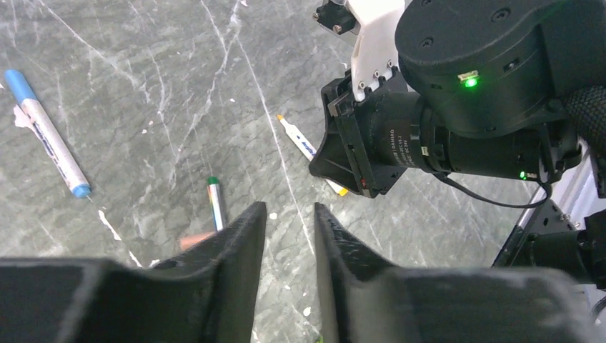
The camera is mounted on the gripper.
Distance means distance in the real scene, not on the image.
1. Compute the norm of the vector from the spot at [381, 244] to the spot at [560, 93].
237 millimetres
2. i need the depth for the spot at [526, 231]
421 millimetres
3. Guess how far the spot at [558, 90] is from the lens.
131 millimetres
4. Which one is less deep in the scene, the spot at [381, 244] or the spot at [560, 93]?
The spot at [560, 93]
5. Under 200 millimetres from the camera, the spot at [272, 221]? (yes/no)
No
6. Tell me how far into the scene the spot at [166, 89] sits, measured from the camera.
307 millimetres
